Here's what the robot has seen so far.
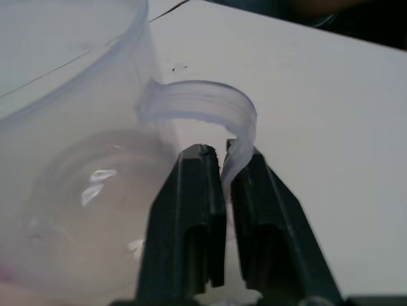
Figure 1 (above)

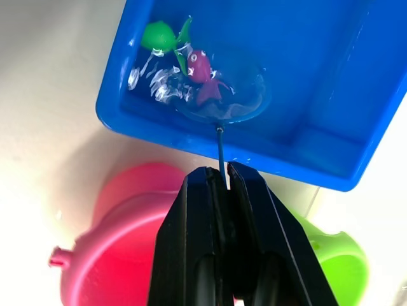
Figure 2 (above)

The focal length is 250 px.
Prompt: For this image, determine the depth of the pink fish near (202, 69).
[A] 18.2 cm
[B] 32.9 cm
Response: [A]

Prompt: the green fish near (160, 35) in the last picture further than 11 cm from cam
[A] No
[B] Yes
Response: [B]

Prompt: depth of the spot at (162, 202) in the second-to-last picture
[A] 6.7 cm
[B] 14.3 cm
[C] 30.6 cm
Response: [A]

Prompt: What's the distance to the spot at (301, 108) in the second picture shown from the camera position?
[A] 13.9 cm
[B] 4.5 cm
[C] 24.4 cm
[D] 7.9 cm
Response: [C]

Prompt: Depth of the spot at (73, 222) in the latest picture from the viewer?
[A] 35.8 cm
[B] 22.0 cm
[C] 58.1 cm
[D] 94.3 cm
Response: [B]

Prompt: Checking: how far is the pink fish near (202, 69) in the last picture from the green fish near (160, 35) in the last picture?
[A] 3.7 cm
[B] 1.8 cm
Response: [A]

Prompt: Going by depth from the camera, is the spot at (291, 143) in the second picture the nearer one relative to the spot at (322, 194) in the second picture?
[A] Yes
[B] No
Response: [A]

